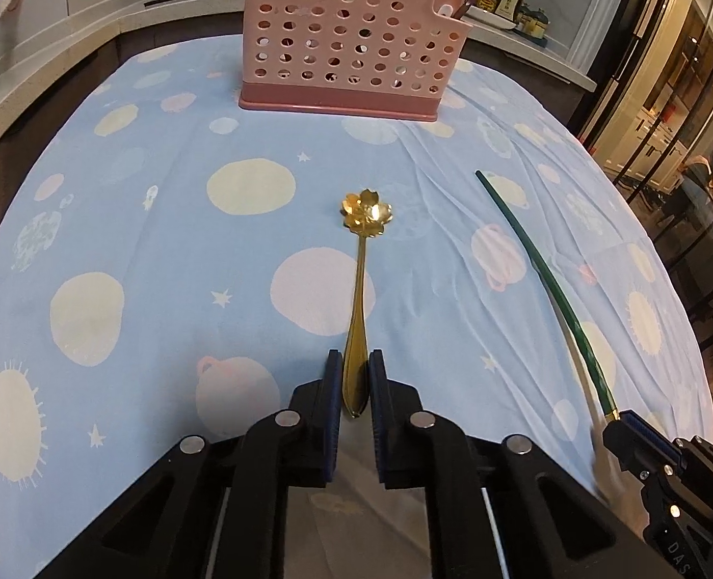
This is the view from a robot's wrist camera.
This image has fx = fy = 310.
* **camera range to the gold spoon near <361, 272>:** 154 millimeters.
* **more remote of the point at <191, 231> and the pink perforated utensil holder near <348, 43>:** The pink perforated utensil holder near <348, 43>.
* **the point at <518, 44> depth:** 531 millimeters.
